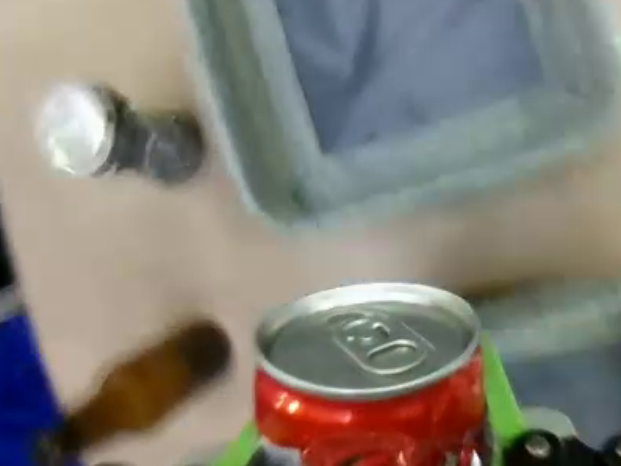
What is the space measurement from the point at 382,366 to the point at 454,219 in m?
0.27

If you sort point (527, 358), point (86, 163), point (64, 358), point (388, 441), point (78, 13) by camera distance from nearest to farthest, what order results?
point (388, 441) < point (86, 163) < point (527, 358) < point (78, 13) < point (64, 358)

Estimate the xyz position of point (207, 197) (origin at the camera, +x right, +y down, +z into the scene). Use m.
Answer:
(-0.080, -0.027, 0.436)

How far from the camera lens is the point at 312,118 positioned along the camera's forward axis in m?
0.39

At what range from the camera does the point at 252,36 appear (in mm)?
392

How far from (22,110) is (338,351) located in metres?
0.49

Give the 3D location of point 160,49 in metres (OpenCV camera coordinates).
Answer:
(-0.124, -0.148, 0.435)

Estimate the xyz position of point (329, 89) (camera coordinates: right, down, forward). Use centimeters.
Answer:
(1.2, -9.9, 38.5)

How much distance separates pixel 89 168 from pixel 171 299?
0.563 ft

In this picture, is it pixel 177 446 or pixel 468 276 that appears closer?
pixel 468 276

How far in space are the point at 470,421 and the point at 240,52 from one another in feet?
1.06

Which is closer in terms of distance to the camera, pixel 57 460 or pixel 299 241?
pixel 57 460

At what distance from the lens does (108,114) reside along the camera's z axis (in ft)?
1.03

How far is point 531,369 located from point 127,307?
1.096ft

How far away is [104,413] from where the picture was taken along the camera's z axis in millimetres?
325

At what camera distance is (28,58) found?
0.49 m

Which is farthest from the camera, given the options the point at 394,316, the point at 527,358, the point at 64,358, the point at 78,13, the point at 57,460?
the point at 64,358

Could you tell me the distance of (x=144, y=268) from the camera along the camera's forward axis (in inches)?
18.36

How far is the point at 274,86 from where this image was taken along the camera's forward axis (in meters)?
0.39

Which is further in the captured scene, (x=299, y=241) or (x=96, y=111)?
(x=299, y=241)

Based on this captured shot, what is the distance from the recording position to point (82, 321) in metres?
0.50

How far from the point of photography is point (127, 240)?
47.0 cm

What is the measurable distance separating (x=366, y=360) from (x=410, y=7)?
300 millimetres
